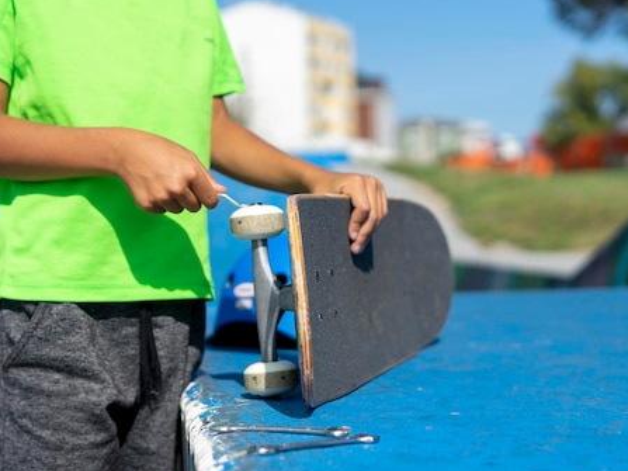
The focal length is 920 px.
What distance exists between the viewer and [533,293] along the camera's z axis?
127 inches

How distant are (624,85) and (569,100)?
3815 mm

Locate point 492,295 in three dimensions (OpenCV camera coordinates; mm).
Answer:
(604, 205, 3138)

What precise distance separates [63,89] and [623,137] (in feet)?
124

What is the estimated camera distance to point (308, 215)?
3.76 feet

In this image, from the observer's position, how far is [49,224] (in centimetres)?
119

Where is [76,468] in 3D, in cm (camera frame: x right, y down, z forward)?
(-30, 30, 116)

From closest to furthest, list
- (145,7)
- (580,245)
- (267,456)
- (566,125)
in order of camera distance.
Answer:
(267,456) → (145,7) → (580,245) → (566,125)

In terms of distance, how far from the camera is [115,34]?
126cm

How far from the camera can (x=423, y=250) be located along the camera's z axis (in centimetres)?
171

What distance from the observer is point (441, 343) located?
1814 mm

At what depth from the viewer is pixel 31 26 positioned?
120 cm

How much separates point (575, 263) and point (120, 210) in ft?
35.8

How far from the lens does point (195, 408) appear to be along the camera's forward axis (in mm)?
1154

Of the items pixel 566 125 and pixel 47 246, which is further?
pixel 566 125

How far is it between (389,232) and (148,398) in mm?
498

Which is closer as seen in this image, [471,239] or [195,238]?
[195,238]

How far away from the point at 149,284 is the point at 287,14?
6092 centimetres

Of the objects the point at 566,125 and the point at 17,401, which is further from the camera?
the point at 566,125

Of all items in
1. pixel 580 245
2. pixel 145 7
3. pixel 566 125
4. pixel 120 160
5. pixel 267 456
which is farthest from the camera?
pixel 566 125

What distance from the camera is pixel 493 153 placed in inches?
1743

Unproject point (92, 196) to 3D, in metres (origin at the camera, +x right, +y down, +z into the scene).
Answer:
(-0.29, -0.05, 1.20)

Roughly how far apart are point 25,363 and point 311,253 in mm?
390
